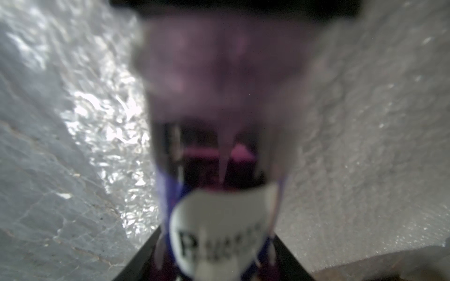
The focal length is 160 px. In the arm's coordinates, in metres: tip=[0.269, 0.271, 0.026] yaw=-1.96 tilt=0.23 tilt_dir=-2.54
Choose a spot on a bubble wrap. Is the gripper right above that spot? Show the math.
Bubble wrap: pixel (366, 205)
Going straight down, the gripper lands at: (214, 207)
Error right in the picture ≈ 0.137 m
Error up in the picture ≈ -0.026 m
Picture right, in the arm's axes = (cos(yaw), sin(yaw)) = (cos(-1.96), sin(-1.96)) = (-0.379, -0.925)
Picture up, in the arm's axes = (-sin(yaw), cos(yaw)) = (0.925, -0.379)
Move = error right × picture right + error up × picture up = 0.137 × (-0.379, -0.925) + (-0.026) × (0.925, -0.379) = (-0.076, -0.117) m
Target = tip + move = (0.269, 0.271) + (-0.076, -0.117) = (0.193, 0.154) m
Distance to move = √((-0.076)² + (-0.117)²) = 0.140 m
Lined up (within 0.02 m)? 0.140 ≥ 0.02, so no
